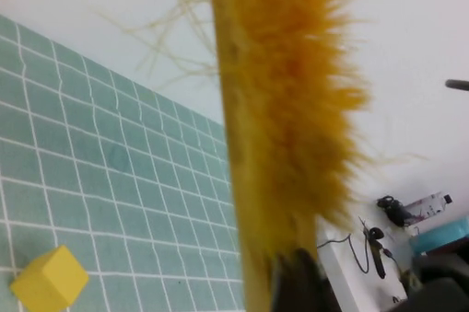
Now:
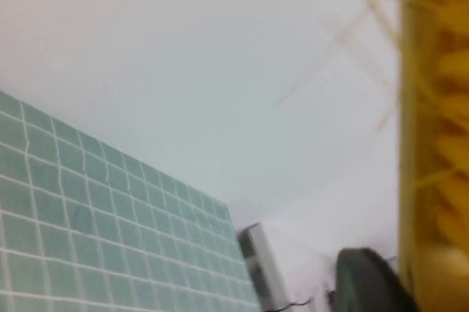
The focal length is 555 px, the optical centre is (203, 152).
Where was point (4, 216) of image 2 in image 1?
[41, 154]
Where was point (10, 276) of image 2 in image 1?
[52, 212]
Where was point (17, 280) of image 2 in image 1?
[59, 216]
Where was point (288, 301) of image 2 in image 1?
[328, 238]
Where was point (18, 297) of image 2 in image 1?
[61, 232]
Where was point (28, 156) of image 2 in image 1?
[62, 96]
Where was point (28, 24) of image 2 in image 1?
out of view
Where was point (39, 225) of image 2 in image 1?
[76, 164]
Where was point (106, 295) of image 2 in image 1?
[146, 231]
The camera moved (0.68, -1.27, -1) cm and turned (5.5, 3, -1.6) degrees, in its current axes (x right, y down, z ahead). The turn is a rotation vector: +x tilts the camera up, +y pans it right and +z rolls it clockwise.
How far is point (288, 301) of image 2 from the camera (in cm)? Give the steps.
Match in image 1: (328, 238)
Lens distortion: small
With the camera's turn undone = (328, 238) rotated by (-5.5, -3, 1.6) degrees = (297, 295)
Disparity in x = 297 - 288 = 9 px, too small to triangulate
Depth by eye ≈ 105.5 cm
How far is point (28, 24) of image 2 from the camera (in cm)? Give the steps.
Match in image 1: out of view, so can't triangulate
Depth by eye ≈ 55.4 cm
